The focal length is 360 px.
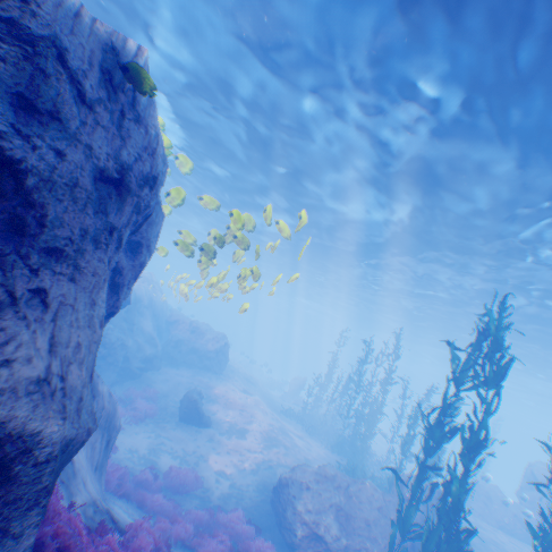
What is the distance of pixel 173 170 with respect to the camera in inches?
1027

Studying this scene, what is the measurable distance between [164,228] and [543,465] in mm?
43645

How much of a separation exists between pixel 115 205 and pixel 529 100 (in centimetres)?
1116

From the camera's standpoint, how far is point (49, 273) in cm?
427

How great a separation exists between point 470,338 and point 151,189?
37064 mm

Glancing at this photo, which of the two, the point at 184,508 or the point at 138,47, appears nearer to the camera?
the point at 138,47

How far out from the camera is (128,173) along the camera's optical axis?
17.0ft

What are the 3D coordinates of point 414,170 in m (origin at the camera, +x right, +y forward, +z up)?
(5.55, 15.09, 4.30)

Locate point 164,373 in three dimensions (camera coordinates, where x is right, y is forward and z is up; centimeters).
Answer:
(-687, 2189, -594)

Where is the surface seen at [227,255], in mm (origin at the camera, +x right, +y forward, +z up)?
(-6620, 47623, 2763)

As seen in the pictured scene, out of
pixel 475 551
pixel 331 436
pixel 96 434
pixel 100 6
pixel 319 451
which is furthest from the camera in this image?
pixel 331 436

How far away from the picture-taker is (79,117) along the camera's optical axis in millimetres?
4185

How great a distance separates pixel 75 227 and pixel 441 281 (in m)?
25.0

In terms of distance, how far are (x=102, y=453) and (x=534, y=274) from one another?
20736 millimetres

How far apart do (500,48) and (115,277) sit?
34.6 feet

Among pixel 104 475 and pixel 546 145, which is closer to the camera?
pixel 104 475

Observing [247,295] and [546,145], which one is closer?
[546,145]

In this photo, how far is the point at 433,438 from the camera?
10.6 m

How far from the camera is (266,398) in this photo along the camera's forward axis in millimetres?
27708

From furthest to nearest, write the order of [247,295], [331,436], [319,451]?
[247,295]
[331,436]
[319,451]

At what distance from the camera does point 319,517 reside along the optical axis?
11.9 metres

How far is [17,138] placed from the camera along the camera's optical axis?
361 centimetres

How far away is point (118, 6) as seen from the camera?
12646 mm
